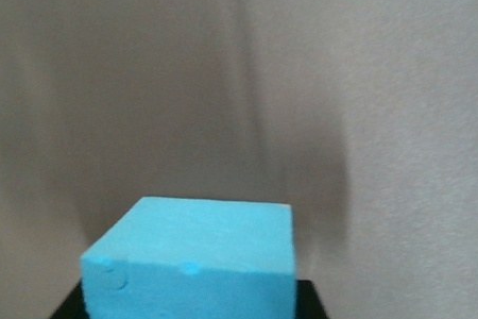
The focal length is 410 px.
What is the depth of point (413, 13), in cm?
14.1
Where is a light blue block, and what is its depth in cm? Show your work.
Position in the image: (190, 278)
Edge pixels: (85, 300), (294, 300)
Apparent size = 294 - 85 = 209 px
True size: about 6.2 cm
Distance from the camera = focal length * true size / apparent size = 410 * 6.2 / 209 = 12.2 cm
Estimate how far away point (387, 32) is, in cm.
14.3
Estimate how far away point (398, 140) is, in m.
0.150
